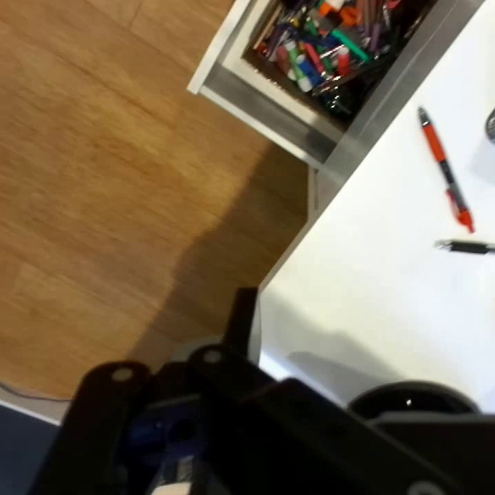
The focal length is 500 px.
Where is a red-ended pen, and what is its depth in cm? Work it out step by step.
Pixel: (458, 201)
Endpoints: (421, 107), (468, 230)
Size in the image = sqrt((468 - 421)^2 + (230 - 107)^2) = 132 px
Real size: about 13.8 cm
Depth = focal length * real size / size in the image = 500 * 13.8 / 132 = 52.3 cm
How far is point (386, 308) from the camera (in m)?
0.58
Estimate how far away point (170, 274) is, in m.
1.46
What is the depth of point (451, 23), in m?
0.48
